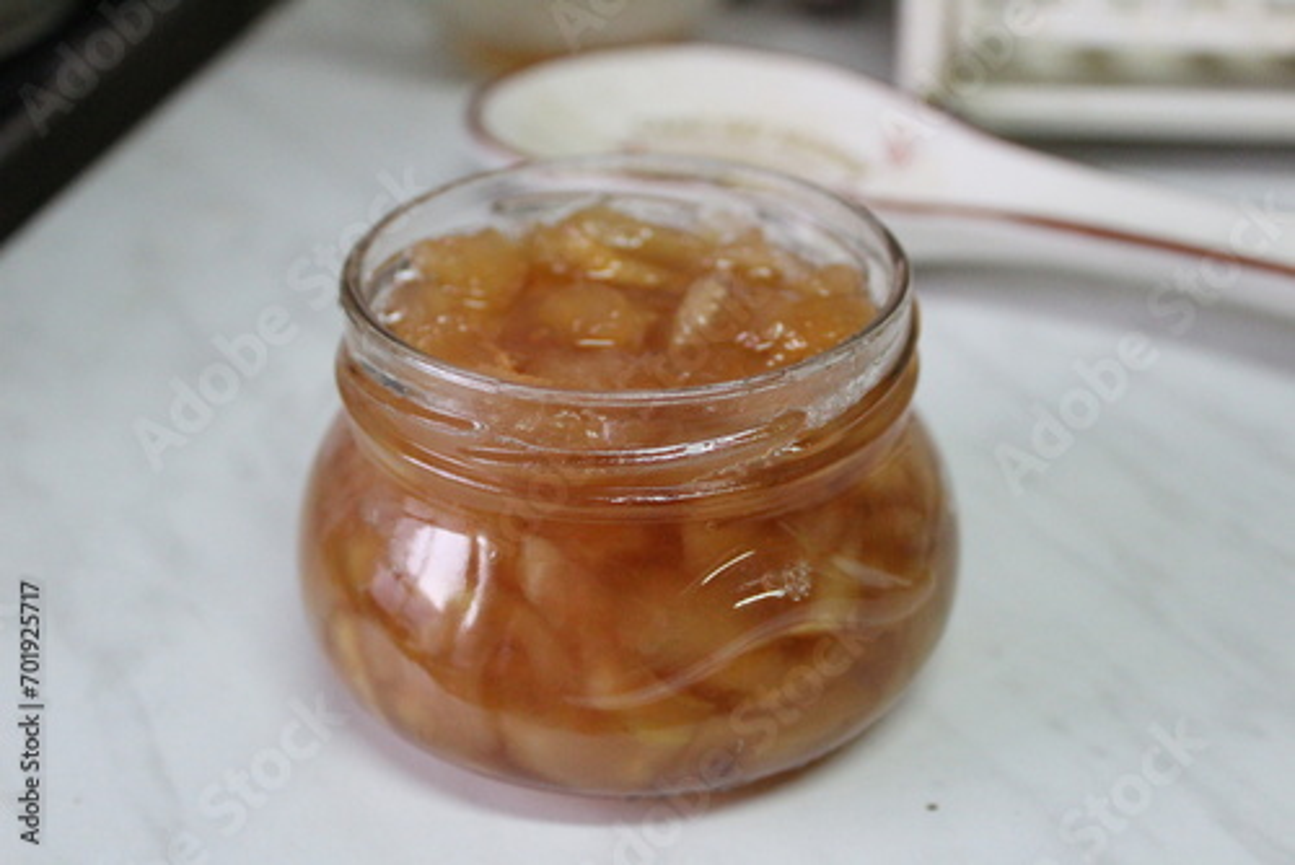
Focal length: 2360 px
Prompt: Camera distance of the jar neck near (630, 423)? Reply in plain English.
Response: In this image, the depth of the jar neck near (630, 423) is roughly 25.2 centimetres.

Prompt: Camera distance of the glass jar near (633, 519)? Reply in plain English.
Response: In this image, the depth of the glass jar near (633, 519) is roughly 25.5 centimetres.

Prompt: Could a parallel gripper set to 10 centimetres close around the glass jar near (633, 519)? (yes/no)
Response: yes

Prompt: How long is the jar neck near (630, 423) from one end to the other? Reply in plain English.
Response: The length of the jar neck near (630, 423) is about 6.4 centimetres.

